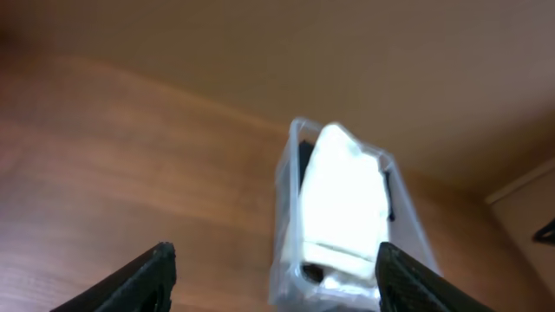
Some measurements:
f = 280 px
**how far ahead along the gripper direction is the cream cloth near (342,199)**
34.9 cm

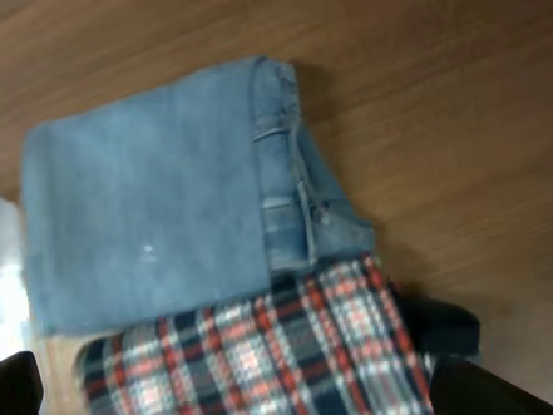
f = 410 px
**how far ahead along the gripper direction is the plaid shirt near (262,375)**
12.0 cm

